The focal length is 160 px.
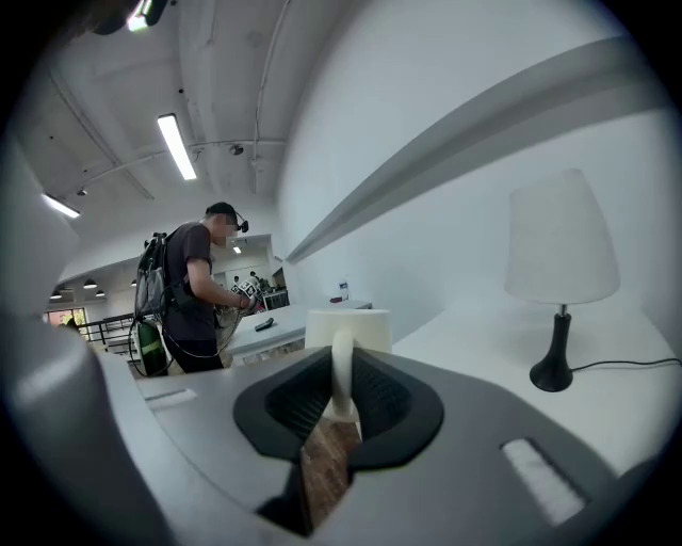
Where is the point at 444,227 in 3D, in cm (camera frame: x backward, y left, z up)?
(-60.6, -42.7, 17.8)

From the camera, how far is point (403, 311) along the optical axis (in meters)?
0.905

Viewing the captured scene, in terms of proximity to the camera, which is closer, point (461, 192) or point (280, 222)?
point (461, 192)

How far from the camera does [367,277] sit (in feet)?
3.778

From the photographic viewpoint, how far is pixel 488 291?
0.489m

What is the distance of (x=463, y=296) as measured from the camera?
585 millimetres

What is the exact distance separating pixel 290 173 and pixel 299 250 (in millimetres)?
1066

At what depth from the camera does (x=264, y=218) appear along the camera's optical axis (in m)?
3.034

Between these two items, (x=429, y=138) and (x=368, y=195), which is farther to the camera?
(x=368, y=195)

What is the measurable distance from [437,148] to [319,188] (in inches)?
36.90

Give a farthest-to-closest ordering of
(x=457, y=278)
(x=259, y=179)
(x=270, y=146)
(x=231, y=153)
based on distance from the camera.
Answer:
1. (x=259, y=179)
2. (x=270, y=146)
3. (x=231, y=153)
4. (x=457, y=278)

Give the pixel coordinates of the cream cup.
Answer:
(348, 325)

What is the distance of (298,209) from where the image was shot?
5.825 feet

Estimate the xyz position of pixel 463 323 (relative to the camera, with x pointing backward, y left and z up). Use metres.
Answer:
(-0.492, -0.432, -0.197)

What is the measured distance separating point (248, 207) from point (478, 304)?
3716 mm

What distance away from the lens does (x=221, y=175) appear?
86.65 inches

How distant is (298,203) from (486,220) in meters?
1.748

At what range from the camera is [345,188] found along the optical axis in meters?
0.911
